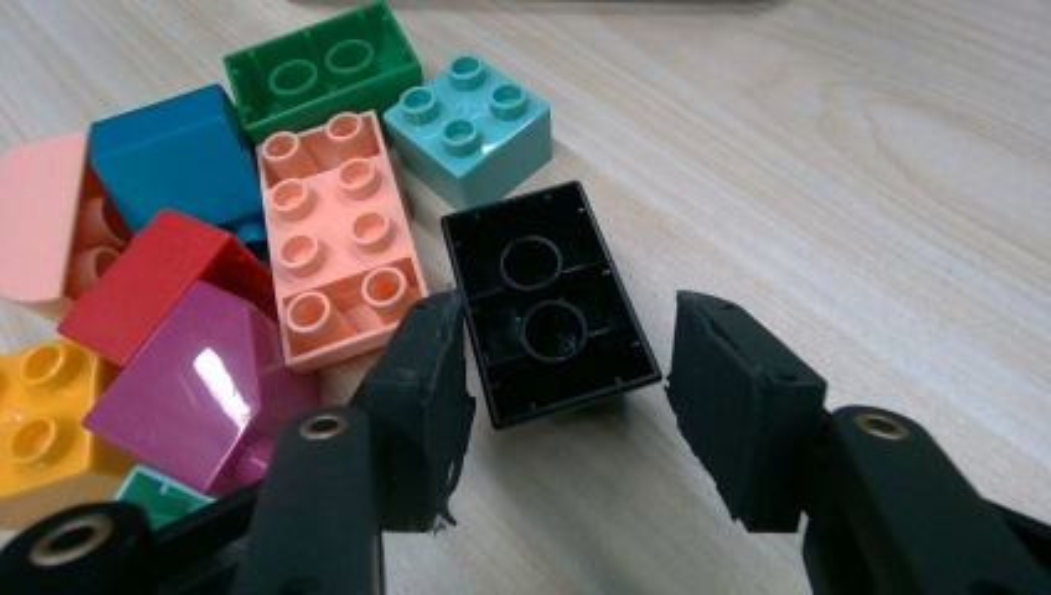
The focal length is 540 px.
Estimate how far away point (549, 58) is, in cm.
17.3
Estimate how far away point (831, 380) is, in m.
0.118
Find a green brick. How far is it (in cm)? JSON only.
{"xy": [325, 68], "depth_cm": 15.5}
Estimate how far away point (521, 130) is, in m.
0.136
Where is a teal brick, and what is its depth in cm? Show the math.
Position in the image: (467, 110)
Endpoints: (416, 175), (524, 88)
Size in pixels = √((524 - 416)² + (175 - 88)²) = 139 px
True size ≈ 3.7 cm
Distance = focal length × true size / size in pixels = 540 × 3.7 / 139 = 14.4 cm
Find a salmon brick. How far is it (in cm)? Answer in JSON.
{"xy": [335, 234], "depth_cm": 12.2}
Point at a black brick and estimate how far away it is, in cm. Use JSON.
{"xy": [554, 303], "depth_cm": 9.3}
